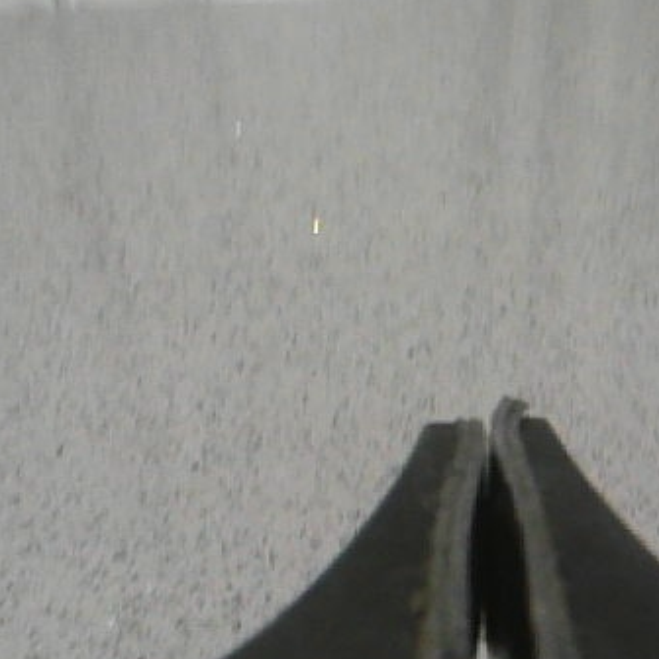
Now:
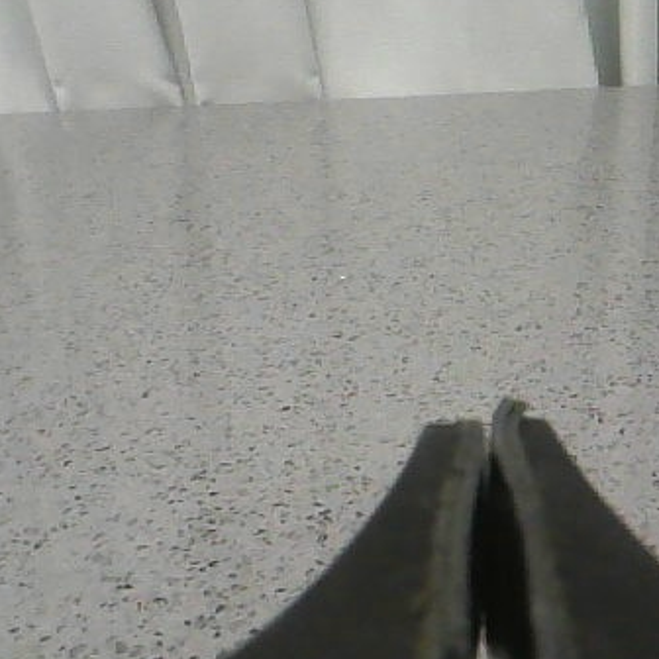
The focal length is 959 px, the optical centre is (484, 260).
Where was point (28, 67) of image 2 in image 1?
out of view
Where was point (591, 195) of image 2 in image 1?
[485, 146]
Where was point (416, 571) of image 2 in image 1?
on the gripper
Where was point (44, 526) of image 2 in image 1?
out of view
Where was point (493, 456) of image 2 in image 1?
on the gripper
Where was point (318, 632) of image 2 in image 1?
on the gripper
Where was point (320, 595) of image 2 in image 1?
on the gripper
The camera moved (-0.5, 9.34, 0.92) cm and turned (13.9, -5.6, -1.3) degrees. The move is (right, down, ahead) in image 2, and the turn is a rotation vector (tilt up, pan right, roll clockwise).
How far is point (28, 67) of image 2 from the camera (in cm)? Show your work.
Same point in image 1: out of view, so can't triangulate
Depth by eye: about 65.6 cm
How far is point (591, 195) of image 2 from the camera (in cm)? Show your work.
Same point in image 1: (485, 146)
Lens distortion: small
Without the rotation = (485, 146) rotated by (-13.9, 5.6, 1.3) degrees = (579, 381)
Parallax in y = 381 - 195 = 186 px
Pixels from centre = 381 - 260 = 121 px
Depth = (focal length * move down - pixels from centre * move ahead) / parallax = (959 * 9.34 - 121 * 0.92) / 186 = (8957.06 - 111.32) / 186 = 8845.74 / 186 = 47.6 cm
